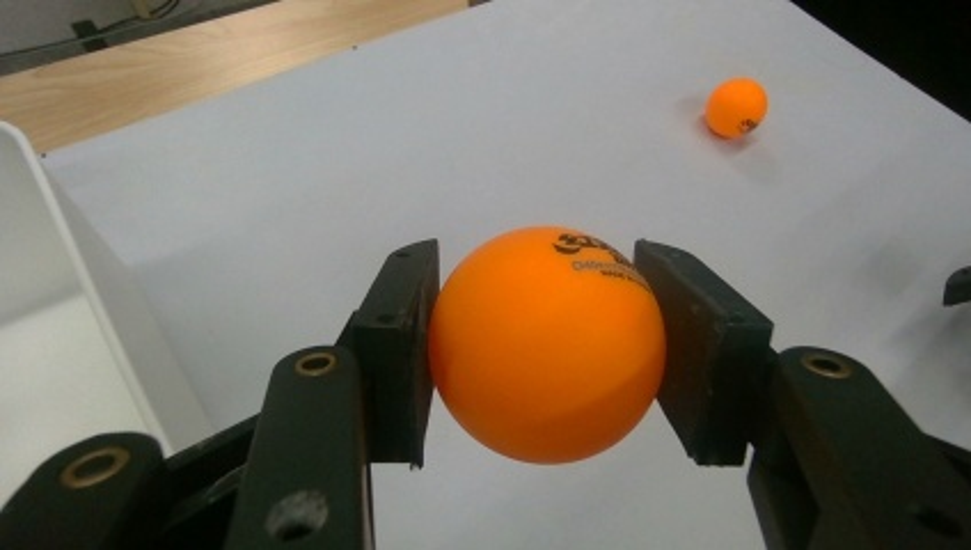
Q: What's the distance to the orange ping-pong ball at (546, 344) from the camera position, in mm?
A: 78 mm.
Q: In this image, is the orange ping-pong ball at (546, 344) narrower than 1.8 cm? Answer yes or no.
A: No.
